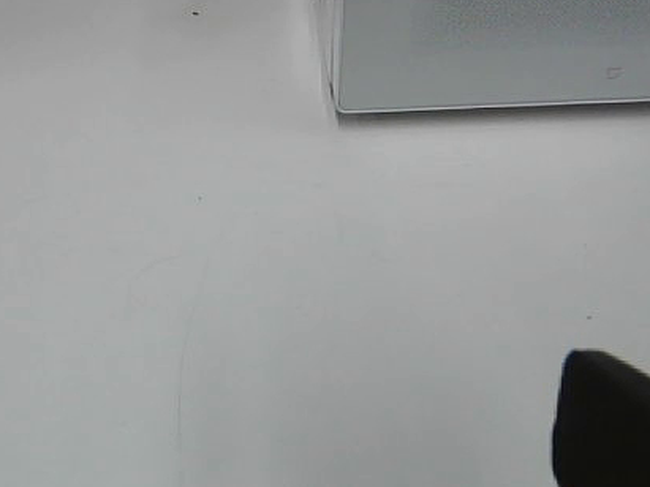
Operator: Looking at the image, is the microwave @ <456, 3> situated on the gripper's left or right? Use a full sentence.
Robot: Relative to my fingers, the microwave @ <456, 3> is on my right.
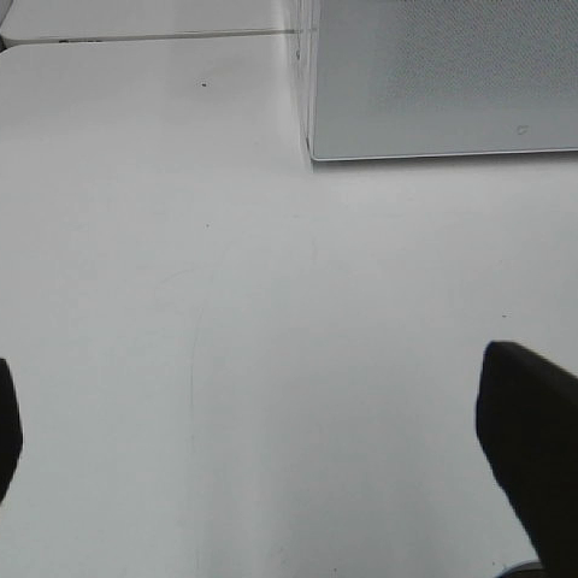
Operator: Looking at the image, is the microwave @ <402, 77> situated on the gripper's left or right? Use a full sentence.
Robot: Relative to my fingers, the microwave @ <402, 77> is on my right.
